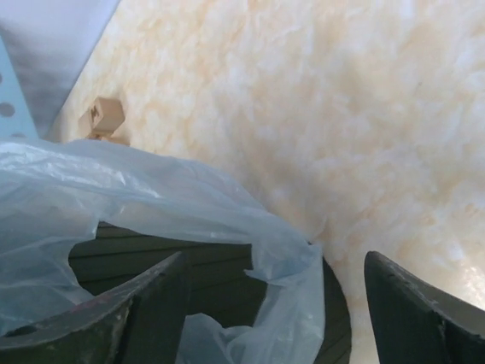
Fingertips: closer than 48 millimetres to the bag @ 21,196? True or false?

False.

